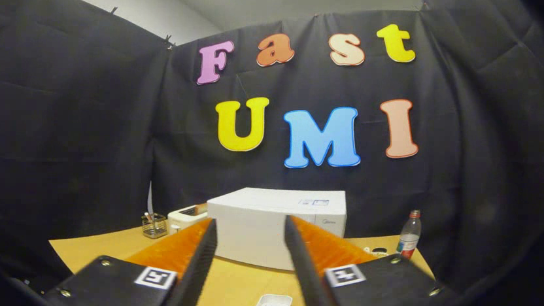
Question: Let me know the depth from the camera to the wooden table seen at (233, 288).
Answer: Its depth is about 45.5 cm.

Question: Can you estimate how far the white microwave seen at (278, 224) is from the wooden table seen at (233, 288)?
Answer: They're about 24.5 cm apart.

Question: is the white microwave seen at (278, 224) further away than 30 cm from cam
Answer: Yes

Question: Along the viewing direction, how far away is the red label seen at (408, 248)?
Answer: Its depth is about 43.3 cm.

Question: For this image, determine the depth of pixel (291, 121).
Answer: Its depth is about 101.6 cm.

